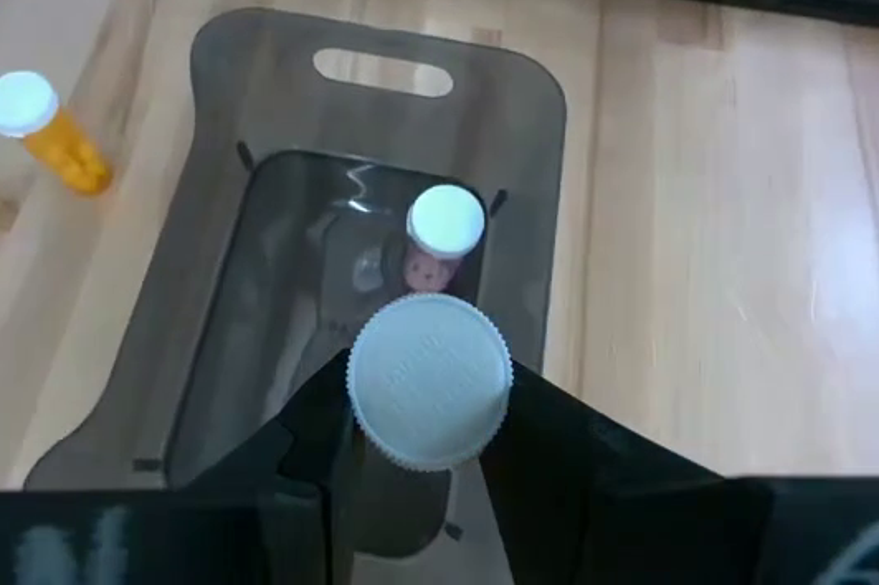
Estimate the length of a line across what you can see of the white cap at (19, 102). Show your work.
Actual size: about 2.6 cm
Edges: (0, 76), (40, 129)
Apparent size = sqrt((40 - 0)^2 + (129 - 76)^2) = 66 px
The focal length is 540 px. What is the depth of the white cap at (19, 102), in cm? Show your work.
Distance from the camera = focal length * actual size / apparent size = 540 * 2.6 / 66 = 21.3 cm
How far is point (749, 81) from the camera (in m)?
0.298
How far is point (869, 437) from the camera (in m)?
0.235
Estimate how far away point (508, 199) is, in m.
0.248
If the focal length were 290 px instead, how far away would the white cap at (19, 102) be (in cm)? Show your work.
Distance from the camera = focal length * actual size / apparent size = 290 * 2.6 / 66 = 11.4 cm
